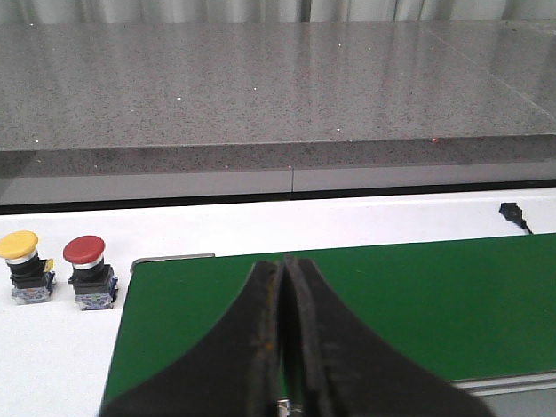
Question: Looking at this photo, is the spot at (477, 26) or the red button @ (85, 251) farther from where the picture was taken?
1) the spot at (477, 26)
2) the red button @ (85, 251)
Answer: 1)

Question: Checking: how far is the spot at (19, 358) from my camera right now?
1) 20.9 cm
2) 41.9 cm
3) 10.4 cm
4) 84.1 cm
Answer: 2)

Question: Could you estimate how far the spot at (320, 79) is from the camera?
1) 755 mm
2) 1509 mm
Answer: 1)

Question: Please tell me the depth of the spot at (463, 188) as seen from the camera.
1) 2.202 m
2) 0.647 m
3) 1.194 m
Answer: 2)

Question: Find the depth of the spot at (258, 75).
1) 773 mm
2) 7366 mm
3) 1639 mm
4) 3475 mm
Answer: 1)

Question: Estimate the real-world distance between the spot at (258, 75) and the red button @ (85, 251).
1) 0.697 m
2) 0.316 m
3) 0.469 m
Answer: 3)

